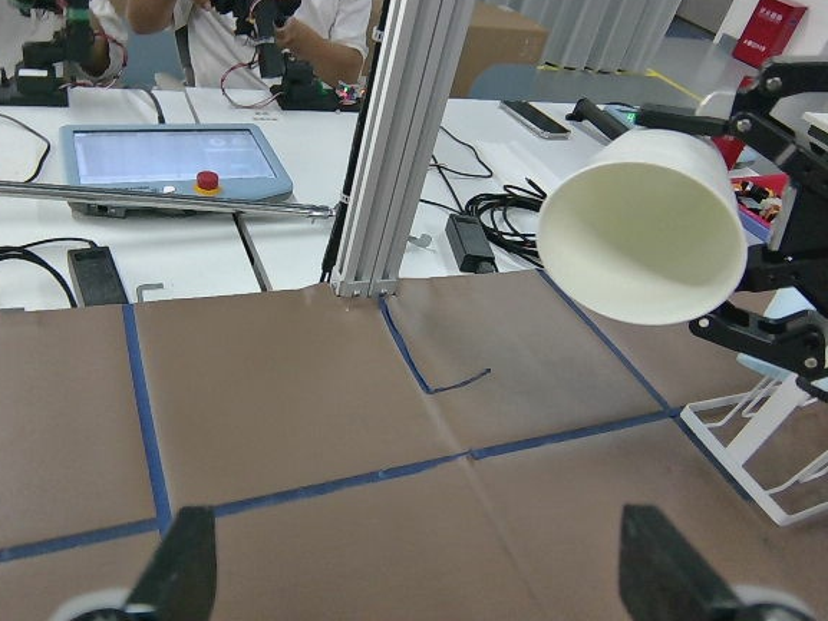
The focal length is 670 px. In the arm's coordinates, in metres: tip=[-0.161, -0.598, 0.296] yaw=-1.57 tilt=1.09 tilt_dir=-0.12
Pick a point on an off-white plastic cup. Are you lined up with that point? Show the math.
Off-white plastic cup: at (642, 237)
Going straight down, the gripper lands: below the picture
Gap right in the picture ≈ 0.130 m
Gap up in the picture ≈ 0.190 m
Picture right, in the arm's axes = (cos(yaw), sin(yaw)) = (cos(-1.57), sin(-1.57)) = (0.001, -1.000)
Picture up, in the arm's axes = (-sin(yaw), cos(yaw)) = (1.000, 0.001)
Move = gap right × picture right + gap up × picture up = 0.130 × (0.001, -1.000) + 0.190 × (1.000, 0.001) = (0.190, -0.130) m
Goal = tip + move = (-0.161, -0.598) + (0.190, -0.130) = (0.029, -0.728) m
Length of the move = √(0.190² + (-0.130)²) = 0.230 m
Lined up (within 0.02 m)? 0.230 ≥ 0.02, so no
